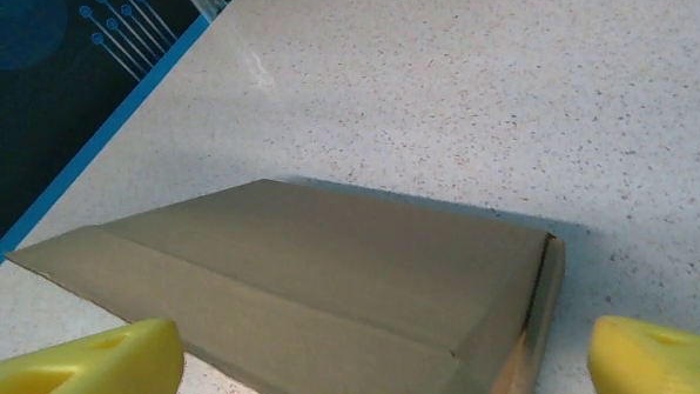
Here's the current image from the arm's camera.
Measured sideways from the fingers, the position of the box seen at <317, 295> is 0.031 meters left.
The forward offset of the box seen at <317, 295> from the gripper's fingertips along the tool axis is 0.103 meters.
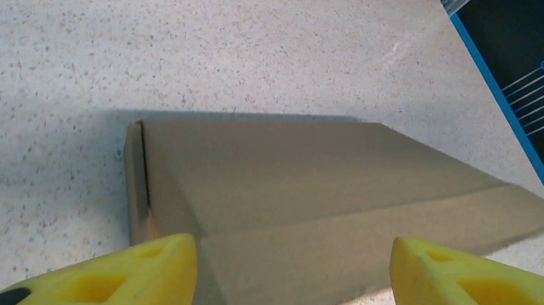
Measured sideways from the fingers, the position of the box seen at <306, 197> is 0.007 meters right.
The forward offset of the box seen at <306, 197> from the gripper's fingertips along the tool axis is 0.101 meters.
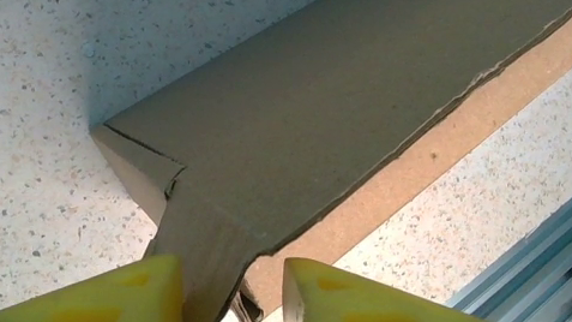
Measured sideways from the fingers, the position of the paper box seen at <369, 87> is 0.037 meters right.
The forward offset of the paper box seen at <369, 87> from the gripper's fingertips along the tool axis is 0.050 meters.
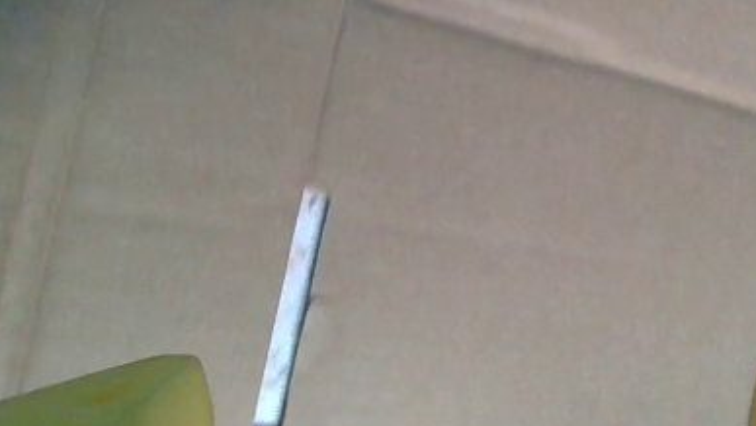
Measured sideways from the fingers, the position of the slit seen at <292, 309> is 0.044 meters left.
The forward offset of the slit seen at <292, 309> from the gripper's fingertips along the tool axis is 0.071 meters.
